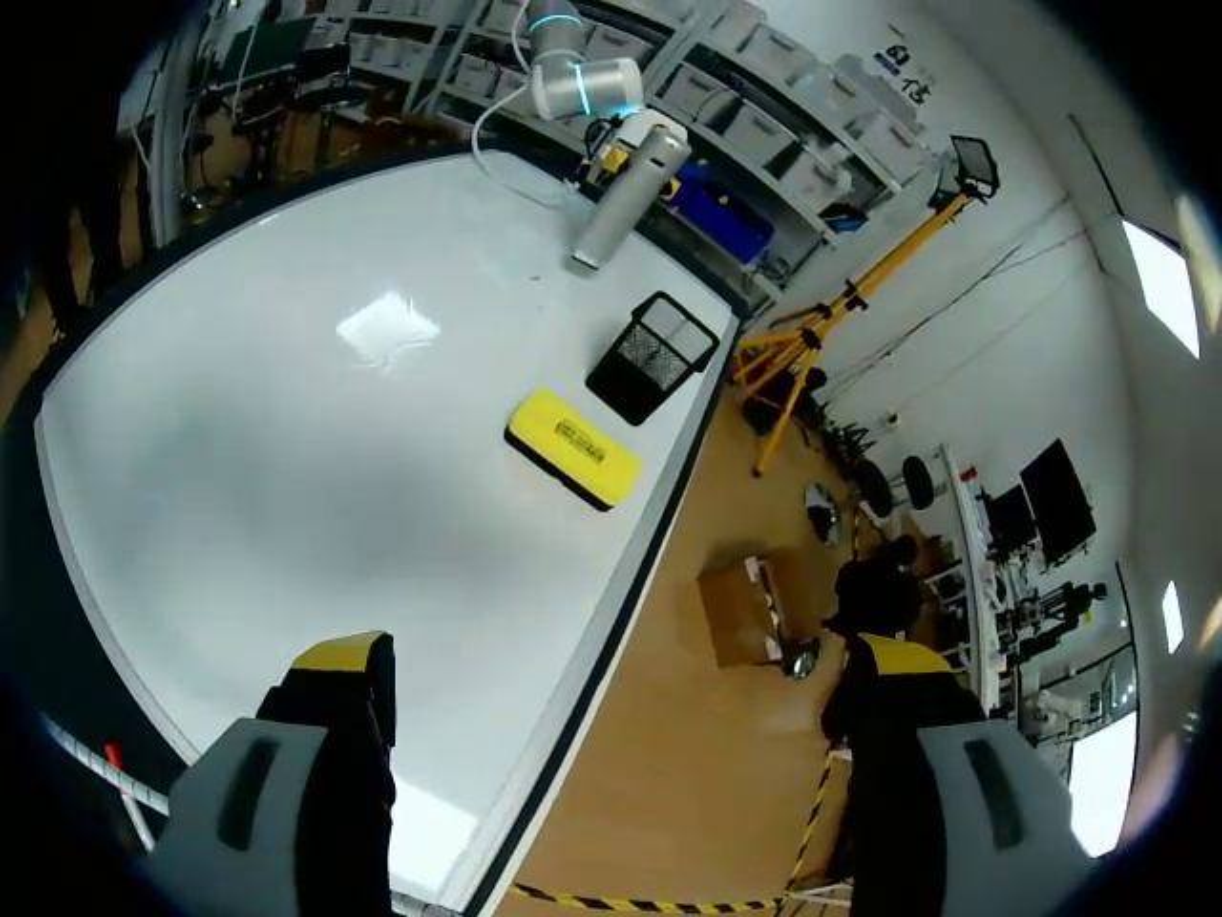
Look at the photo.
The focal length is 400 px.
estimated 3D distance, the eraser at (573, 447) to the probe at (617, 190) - 28.9 cm
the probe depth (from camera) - 36.0 cm
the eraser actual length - 11.2 cm
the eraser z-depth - 31.3 cm
